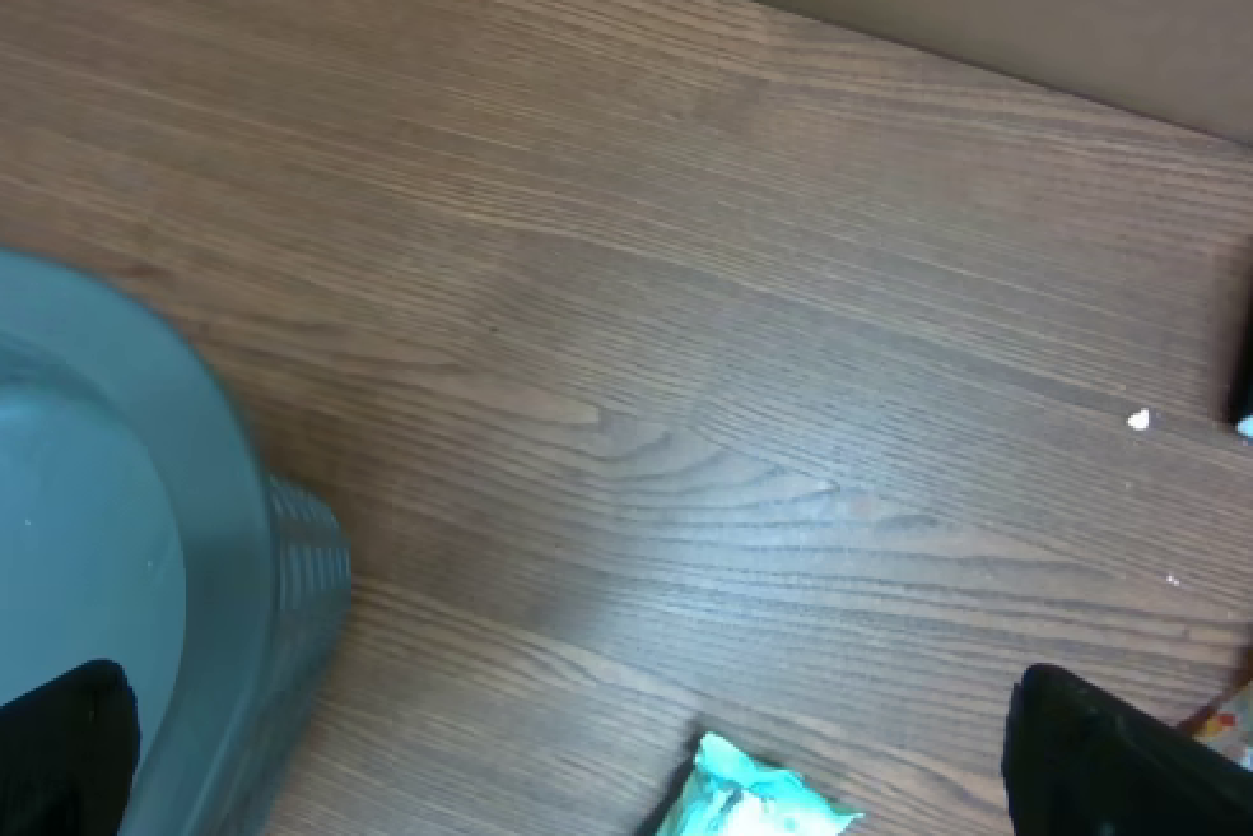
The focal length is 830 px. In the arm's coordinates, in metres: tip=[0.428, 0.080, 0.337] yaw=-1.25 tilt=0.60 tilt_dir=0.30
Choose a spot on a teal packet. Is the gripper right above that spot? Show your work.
Teal packet: at (750, 824)
Spot straight below the gripper: (544, 577)
Offset right in the picture: about 0.099 m
Offset up in the picture: about -0.112 m
Picture right, in the arm's axes = (cos(yaw), sin(yaw)) = (cos(-1.25), sin(-1.25)) = (0.315, -0.949)
Picture up, in the arm's axes = (-sin(yaw), cos(yaw)) = (0.949, 0.315)
Move = offset right * picture right + offset up * picture up = 0.099 * (0.315, -0.949) + (-0.112) * (0.949, 0.315) = (-0.075, -0.129) m
New position = tip + move = (0.428, 0.080) + (-0.075, -0.129) = (0.353, -0.049) m
Length of the move = sqrt((-0.075)^2 + (-0.129)^2) = 0.149 m
Lined up (within 0.02 m)? 0.149 >= 0.02, so no
